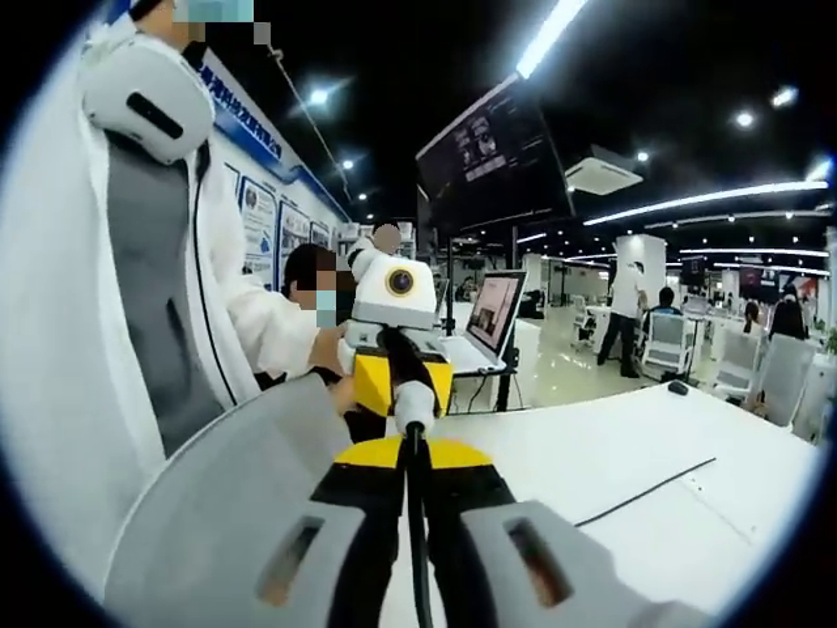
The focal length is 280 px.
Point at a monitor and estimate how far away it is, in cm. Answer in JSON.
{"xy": [492, 317], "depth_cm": 76.3}
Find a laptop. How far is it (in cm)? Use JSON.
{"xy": [475, 352], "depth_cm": 77.1}
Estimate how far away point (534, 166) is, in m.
0.491
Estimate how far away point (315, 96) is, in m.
1.915
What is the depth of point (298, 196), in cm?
293.7
